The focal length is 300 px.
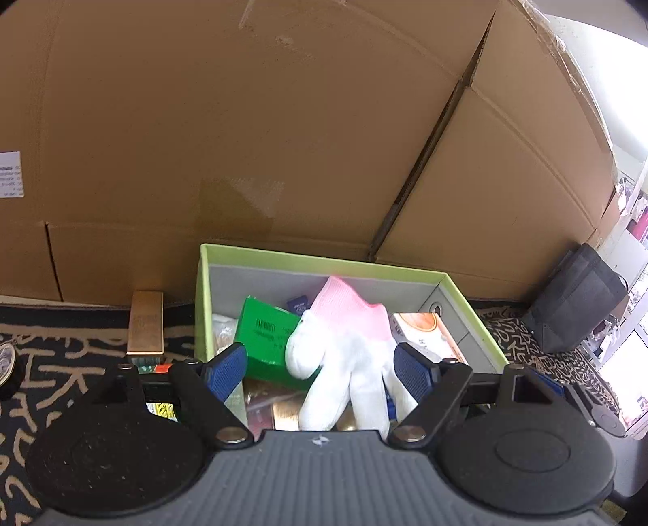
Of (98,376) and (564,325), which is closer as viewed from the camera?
(98,376)

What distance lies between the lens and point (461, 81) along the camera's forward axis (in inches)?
8.64

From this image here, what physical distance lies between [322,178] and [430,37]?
0.16 metres

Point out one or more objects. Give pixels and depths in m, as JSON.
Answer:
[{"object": "pink cuff", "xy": [346, 309], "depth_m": 0.257}, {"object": "green carton", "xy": [267, 340], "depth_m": 0.197}, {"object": "black bag", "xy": [575, 304], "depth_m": 0.453}, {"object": "gold carton", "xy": [146, 328], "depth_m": 0.219}, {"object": "light green storage box", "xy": [324, 263], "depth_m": 0.271}, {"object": "orange-and-white packet", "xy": [429, 332], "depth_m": 0.286}]

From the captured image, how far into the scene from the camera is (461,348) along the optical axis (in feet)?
0.98

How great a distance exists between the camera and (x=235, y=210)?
0.24 m

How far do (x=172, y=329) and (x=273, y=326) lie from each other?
0.12m

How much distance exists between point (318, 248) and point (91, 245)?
0.713 ft

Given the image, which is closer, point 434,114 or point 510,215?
point 434,114

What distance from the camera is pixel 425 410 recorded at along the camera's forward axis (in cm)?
6.8

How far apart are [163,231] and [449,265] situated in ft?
1.17

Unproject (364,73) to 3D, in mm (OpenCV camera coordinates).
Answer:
(35, -153, 194)

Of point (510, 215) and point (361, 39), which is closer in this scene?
point (361, 39)

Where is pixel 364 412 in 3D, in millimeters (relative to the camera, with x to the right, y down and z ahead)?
(27, 84, 163)

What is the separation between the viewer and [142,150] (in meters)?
0.17

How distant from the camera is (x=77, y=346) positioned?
0.19 metres

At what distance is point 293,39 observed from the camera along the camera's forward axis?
160 mm

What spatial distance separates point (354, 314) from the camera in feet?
0.83
